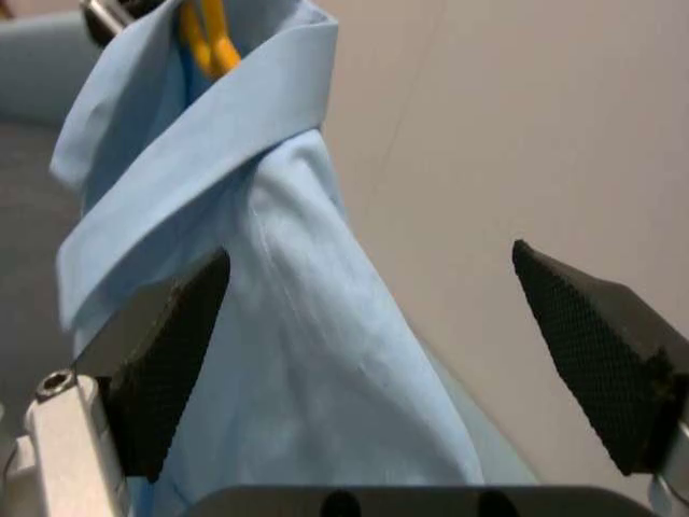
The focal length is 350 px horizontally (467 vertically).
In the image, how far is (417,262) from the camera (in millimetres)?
752

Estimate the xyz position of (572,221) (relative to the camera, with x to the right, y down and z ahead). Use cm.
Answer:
(39.0, -5.0, 57.9)

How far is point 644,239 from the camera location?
52.7 centimetres

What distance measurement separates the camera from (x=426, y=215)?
0.730 metres

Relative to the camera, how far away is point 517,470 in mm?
654

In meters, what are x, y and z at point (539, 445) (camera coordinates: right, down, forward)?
(0.369, 0.255, 0.638)

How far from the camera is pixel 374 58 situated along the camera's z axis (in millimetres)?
770

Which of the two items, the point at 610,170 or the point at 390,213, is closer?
the point at 610,170

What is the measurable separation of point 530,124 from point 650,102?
159 millimetres

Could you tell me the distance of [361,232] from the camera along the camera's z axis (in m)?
0.836

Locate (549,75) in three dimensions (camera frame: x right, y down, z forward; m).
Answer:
(0.352, -0.234, 0.579)

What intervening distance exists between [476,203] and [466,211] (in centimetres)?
2.2

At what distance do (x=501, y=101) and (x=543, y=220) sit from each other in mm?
176

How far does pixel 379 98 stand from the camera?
77.1 cm

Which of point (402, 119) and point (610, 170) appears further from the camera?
point (402, 119)

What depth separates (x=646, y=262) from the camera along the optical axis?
20.77 inches

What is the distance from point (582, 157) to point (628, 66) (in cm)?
11.1

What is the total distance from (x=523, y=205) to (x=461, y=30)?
273 mm

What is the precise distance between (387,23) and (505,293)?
485mm

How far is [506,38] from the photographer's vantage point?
24.05 inches
